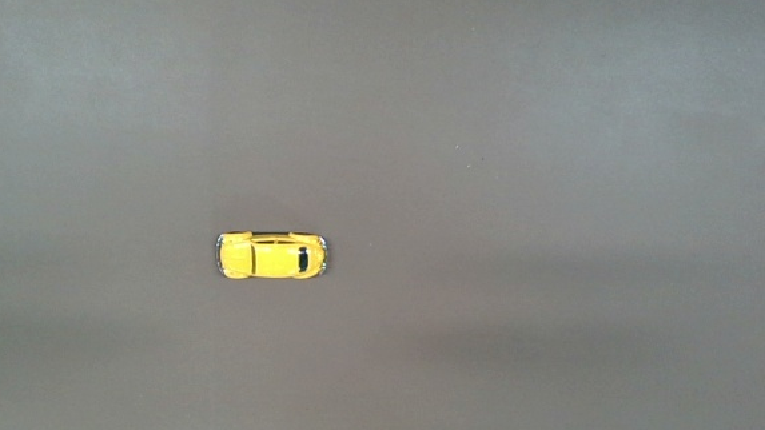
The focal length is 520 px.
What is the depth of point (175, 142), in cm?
51.0
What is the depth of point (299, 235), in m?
0.52
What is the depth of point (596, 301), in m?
0.55
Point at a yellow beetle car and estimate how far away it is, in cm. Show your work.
Pixel: (247, 254)
Edges: (216, 255), (327, 255)
Span in the image = 327 − 216 = 111 px
Real span ≈ 11.1 cm
Distance = focal length × real span / span in the image = 520 × 11.1 / 111 = 52.0 cm
